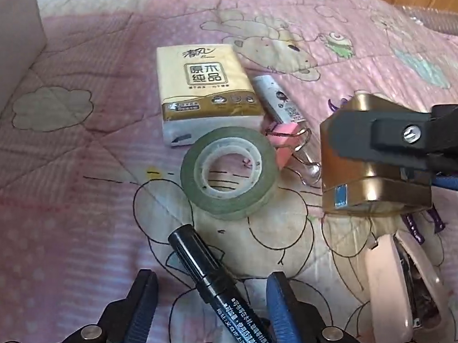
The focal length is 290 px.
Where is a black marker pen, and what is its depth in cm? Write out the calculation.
Location: (237, 314)
Edge pixels: (234, 339), (260, 319)
Span in the image = √((260 - 234)² + (339 - 319)²) = 33 px
Physical span ≈ 1.3 cm
Distance from the camera = focal length × physical span / span in the image = 290 × 1.3 / 33 = 11.4 cm
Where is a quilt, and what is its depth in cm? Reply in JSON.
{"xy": [65, 222], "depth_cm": 13.1}
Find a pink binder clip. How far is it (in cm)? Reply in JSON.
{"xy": [286, 141], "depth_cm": 15.2}
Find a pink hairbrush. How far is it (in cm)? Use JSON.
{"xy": [399, 277], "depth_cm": 10.9}
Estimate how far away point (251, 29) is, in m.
0.237
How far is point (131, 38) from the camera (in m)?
0.210
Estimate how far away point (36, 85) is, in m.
0.177
